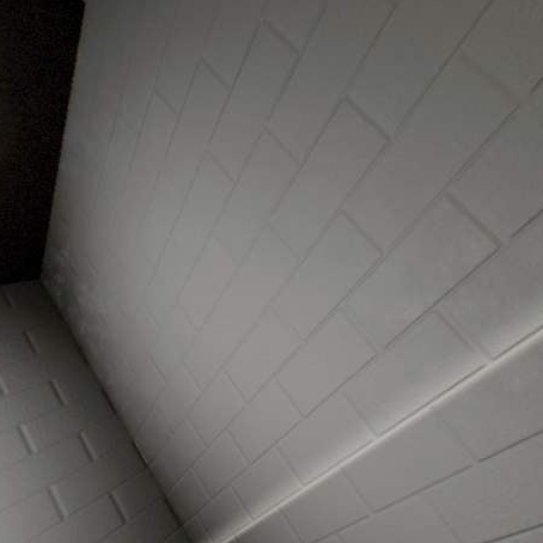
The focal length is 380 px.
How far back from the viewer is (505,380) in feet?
2.50

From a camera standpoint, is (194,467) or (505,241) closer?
(505,241)

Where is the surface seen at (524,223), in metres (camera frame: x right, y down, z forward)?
(0.49, -0.09, 0.69)

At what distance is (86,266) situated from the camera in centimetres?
204

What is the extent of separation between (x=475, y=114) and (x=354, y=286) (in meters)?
0.47

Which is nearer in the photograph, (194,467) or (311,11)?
(311,11)

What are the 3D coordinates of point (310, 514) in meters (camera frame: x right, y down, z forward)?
(0.13, 0.83, 1.26)

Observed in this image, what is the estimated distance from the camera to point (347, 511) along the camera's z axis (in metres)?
1.14

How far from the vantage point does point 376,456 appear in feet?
3.38

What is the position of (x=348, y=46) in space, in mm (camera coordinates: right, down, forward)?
(179, -509, 875)

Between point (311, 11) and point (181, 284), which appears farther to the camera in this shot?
point (181, 284)

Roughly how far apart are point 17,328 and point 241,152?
1821 millimetres

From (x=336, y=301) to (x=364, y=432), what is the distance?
0.38 meters

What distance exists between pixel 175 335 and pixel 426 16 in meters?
1.35

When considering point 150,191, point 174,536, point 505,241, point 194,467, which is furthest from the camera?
point 174,536

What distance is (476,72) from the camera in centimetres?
71

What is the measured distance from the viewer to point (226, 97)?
116cm

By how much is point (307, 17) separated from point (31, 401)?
210 cm

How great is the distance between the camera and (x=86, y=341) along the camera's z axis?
7.37 feet

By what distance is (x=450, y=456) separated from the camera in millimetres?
877

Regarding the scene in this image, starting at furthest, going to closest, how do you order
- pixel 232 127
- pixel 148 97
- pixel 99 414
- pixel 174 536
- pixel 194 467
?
1. pixel 99 414
2. pixel 174 536
3. pixel 194 467
4. pixel 148 97
5. pixel 232 127

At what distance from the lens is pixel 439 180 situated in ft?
2.58

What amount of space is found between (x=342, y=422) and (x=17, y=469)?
1.59 m
